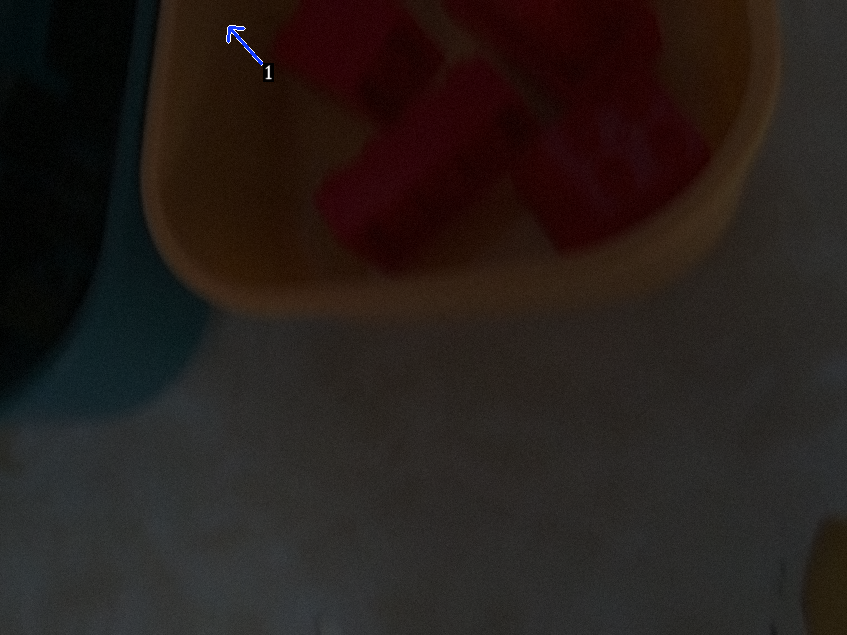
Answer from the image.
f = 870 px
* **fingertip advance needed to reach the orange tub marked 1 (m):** 0.210
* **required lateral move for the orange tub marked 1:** left
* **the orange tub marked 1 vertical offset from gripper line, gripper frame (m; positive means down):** -0.011
